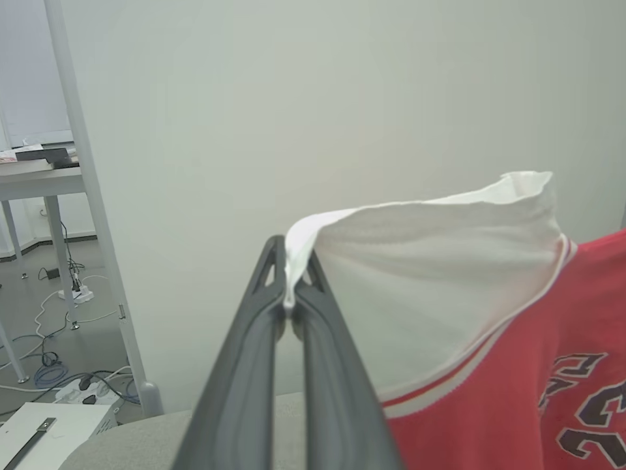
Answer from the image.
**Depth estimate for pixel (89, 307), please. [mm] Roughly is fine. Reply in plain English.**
About 1561mm from the camera.

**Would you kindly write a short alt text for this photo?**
A gripper holds up a red and white garment in front of a pale panel.

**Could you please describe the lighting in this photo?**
The scene is brightly and evenly lit, with soft, slightly washed-out tones.

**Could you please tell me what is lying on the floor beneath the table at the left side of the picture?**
Cables and a power strip

